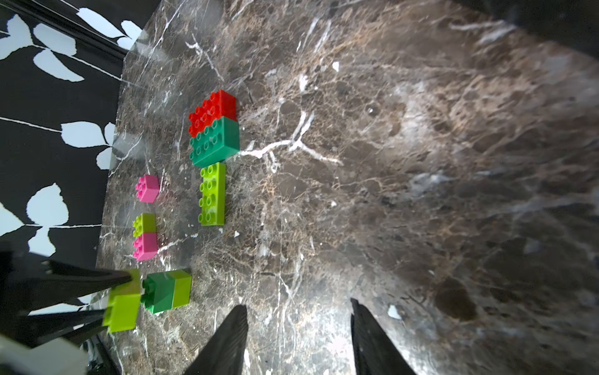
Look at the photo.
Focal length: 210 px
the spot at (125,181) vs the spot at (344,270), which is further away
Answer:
The spot at (125,181).
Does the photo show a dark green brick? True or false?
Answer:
True.
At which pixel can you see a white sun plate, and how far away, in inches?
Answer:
White sun plate not found.
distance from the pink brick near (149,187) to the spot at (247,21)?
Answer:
10.8 in.
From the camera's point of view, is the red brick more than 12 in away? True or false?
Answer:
False.
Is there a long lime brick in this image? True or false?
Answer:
True.
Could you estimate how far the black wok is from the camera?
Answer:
Not in frame.
